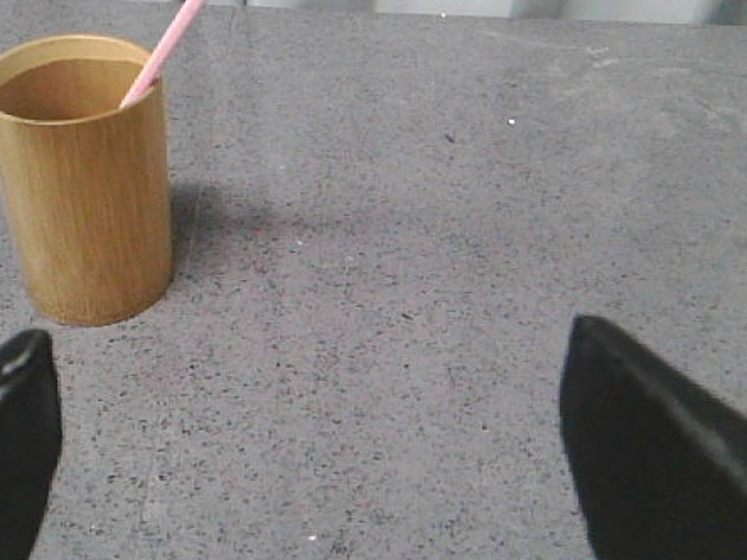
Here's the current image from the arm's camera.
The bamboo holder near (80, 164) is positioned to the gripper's left.
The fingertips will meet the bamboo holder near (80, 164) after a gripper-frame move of 10.4 cm left, 5.9 cm down and 24.0 cm forward.
